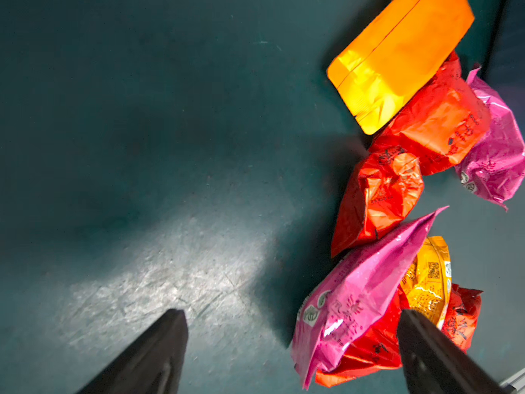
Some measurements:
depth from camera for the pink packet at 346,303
5.8 in.
